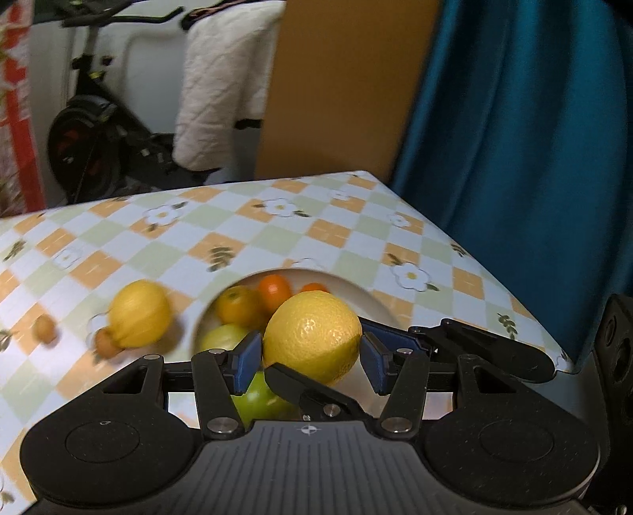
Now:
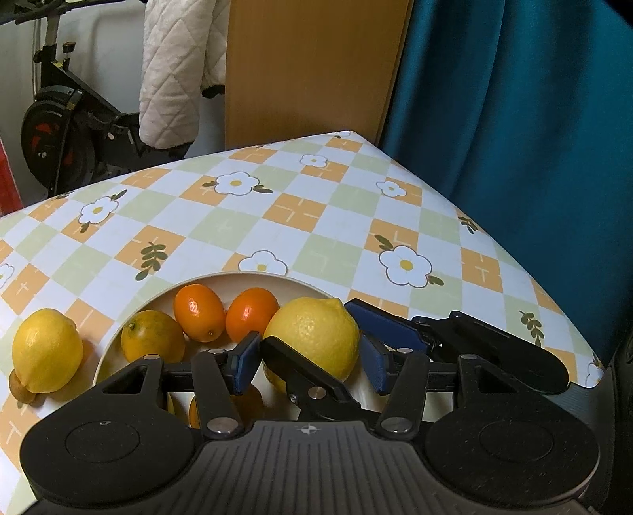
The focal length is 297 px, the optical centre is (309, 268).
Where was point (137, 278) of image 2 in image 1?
[209, 270]
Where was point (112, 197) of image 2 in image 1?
[173, 206]
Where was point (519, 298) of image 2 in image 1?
[497, 304]
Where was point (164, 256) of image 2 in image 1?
[231, 256]
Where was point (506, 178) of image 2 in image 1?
[492, 214]
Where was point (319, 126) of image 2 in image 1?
[339, 166]
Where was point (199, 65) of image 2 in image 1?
[236, 100]
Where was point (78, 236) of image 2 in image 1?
[147, 233]
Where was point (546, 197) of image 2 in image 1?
[523, 228]
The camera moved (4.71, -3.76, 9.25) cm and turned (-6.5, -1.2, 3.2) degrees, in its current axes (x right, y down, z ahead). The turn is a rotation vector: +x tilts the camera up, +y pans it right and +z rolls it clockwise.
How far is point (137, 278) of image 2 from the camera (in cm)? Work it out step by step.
Match in image 1: (209, 270)
Lens distortion: too large to triangulate
Depth ≈ 23.3 cm
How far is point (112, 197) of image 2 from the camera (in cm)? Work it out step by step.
Match in image 1: (173, 206)
Lens distortion: too large to triangulate
Depth ≈ 30.7 cm
